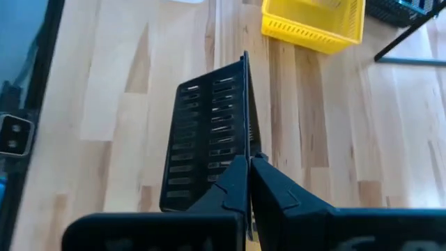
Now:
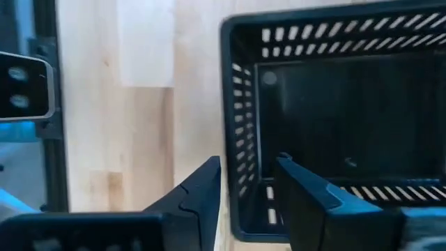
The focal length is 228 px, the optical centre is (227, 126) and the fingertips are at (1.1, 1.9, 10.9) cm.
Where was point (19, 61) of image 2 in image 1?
[18, 121]
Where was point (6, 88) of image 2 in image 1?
[7, 136]
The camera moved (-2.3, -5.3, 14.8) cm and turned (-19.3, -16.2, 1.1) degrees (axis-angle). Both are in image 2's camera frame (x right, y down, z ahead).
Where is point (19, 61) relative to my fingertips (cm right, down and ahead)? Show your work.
Match in image 1: (18, 121)
Lens distortion: small
Without the rotation = (18, 121) rotated by (19.3, 16.2, -1.1) degrees = (106, 52)
Shift in x = 106 - 19 = 87 px
Pixels from centre = 106 - 227 = -121 px
Depth = (focal length × move right - pixels from centre × move ahead) / shift = (228 × (-2.3) - (-121) × 14.8) / 87 = (-524.4 - (-1790.8)) / 87 = 1266.4 / 87 = 14.6 cm
Right of the camera ≈ -13.5 cm
Down from the camera ≈ -4.3 cm
From the fingertips = (right, down, depth) - fingertips = (-13.5, -4.3, 14.6) - (1.1, 1.9, 10.9) = (-14.6, -6.2, 3.7) cm
Between the fingers? no
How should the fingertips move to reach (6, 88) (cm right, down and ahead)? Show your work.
Match in image 1: (7, 136)
Lens distortion: small
Without the rotation = (7, 136) rotated by (19.3, 16.2, -1.1) degrees = (101, 66)
Shift in x = 101 - 6 = 95 px
Pixels from centre = 101 - 227 = -126 px
Depth = (focal length × move right - pixels from centre × move ahead) / shift = (228 × (-2.3) - (-126) × 14.8) / 95 = (-524.4 - (-1864.8)) / 95 = 1340.4 / 95 = 14.1 cm
Right of the camera = (x - centre x) × depth / focal length = (6 - 227) × 14.1 / 228 = -13.7 cm
Down from the camera = (y - centre y) × depth / focal length = (88 - 126) × 14.1 / 228 = -2.3 cm
From the fingertips = (right, down, depth) - fingertips = (-13.7, -2.3, 14.1) - (1.1, 1.9, 10.9) = (-14.8, -4.2, 3.2) cm
Between the fingers? no
